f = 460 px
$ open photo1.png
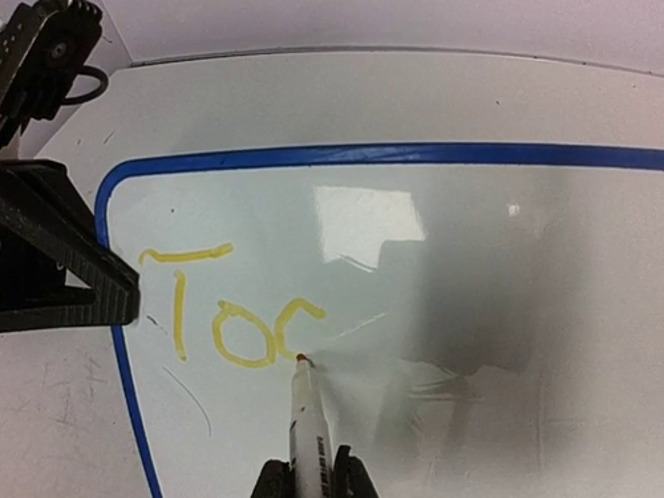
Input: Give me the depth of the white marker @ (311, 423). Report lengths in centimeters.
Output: Roughly 10.3 cm from the viewpoint.
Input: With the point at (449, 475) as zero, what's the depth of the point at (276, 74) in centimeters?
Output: The gap is 42.2 cm.
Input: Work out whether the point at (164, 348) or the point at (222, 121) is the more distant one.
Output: Looks like the point at (222, 121).
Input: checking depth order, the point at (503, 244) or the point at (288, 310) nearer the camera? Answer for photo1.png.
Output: I'd say the point at (503, 244).
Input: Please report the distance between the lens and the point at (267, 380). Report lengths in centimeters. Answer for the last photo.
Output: I'd estimate 14.6 cm.
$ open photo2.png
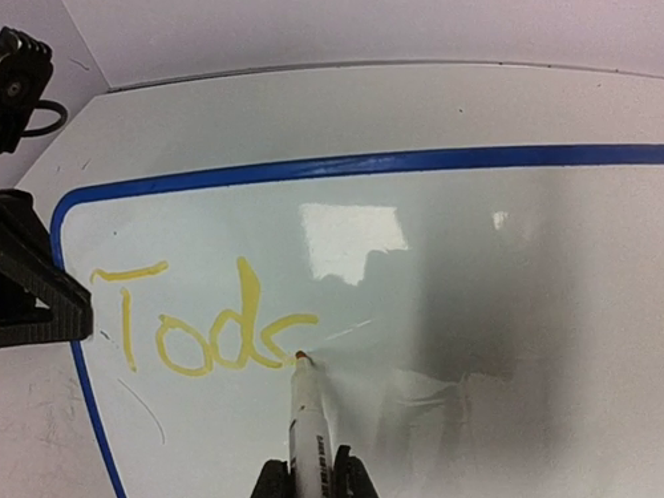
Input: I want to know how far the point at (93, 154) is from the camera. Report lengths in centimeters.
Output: About 59.0 cm.
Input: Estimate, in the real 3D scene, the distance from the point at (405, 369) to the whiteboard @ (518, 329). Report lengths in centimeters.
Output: Estimated: 3.7 cm.
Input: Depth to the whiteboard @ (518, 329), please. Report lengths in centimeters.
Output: Its depth is about 12.9 cm.
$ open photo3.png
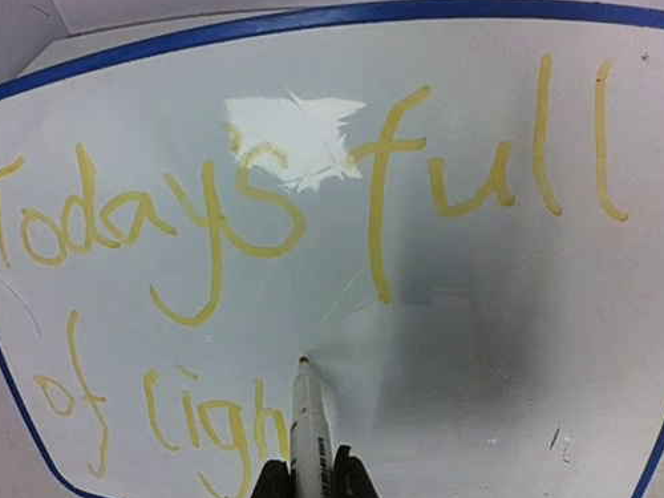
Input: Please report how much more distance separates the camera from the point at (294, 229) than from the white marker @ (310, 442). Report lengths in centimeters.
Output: by 3.6 cm
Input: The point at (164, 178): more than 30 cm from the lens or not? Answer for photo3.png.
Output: No.
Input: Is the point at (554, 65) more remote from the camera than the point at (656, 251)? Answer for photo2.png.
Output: Yes.
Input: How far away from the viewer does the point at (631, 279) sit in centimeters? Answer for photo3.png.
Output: That's 12.3 cm.
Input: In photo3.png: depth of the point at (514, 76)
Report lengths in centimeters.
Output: Somewhere near 10.9 cm.
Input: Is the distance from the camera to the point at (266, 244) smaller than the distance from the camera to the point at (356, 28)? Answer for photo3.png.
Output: No.
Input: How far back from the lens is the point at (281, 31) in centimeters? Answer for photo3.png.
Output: 11.4 cm, roughly.
